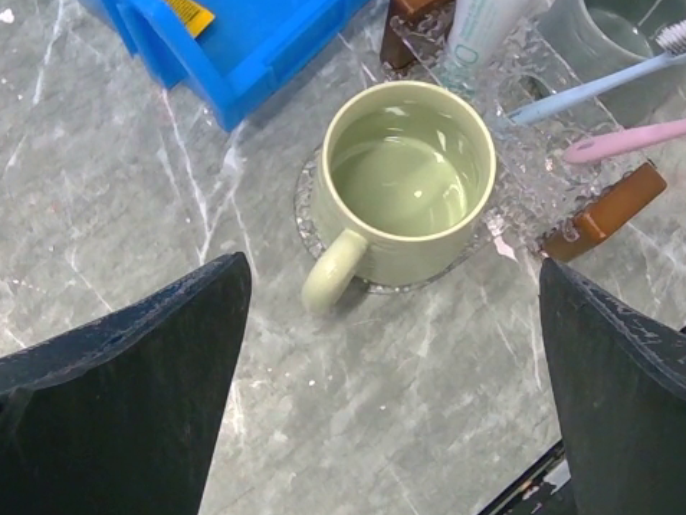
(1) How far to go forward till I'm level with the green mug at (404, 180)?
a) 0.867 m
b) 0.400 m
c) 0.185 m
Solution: c
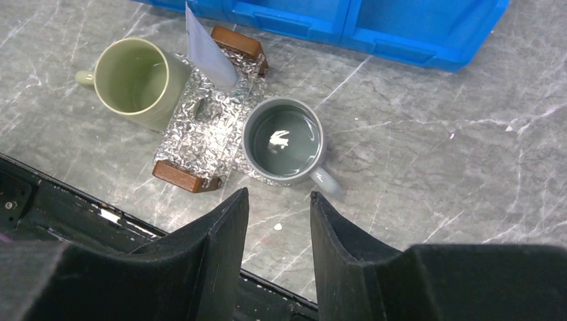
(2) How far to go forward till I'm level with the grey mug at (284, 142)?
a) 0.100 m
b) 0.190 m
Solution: b
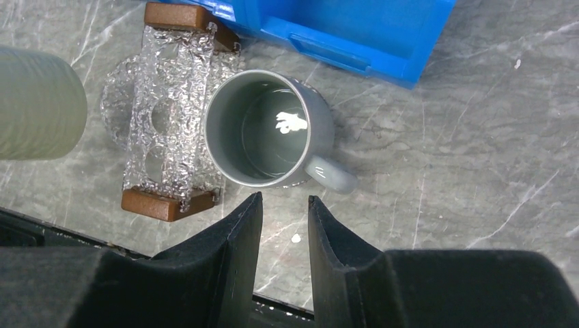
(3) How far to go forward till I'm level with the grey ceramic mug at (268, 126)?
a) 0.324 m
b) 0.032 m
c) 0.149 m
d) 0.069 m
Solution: c
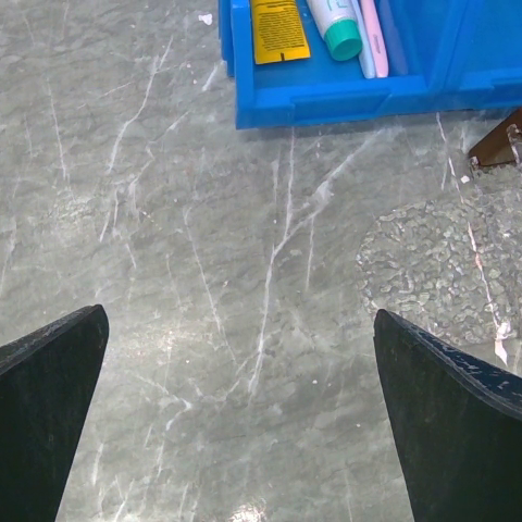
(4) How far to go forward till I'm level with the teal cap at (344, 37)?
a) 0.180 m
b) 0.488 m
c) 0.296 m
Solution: c
